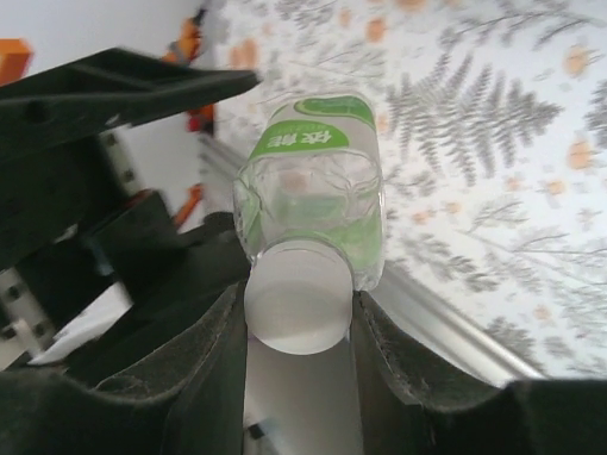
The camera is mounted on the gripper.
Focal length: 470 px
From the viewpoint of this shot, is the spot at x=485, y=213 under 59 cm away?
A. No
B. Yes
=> B
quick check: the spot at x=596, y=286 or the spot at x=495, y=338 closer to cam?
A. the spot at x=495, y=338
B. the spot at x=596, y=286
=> B
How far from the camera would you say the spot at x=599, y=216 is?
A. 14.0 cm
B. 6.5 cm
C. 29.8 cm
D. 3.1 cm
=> C
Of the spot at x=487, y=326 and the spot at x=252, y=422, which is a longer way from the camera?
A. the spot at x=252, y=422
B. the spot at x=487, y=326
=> A
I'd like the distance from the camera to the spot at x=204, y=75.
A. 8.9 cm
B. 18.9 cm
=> B
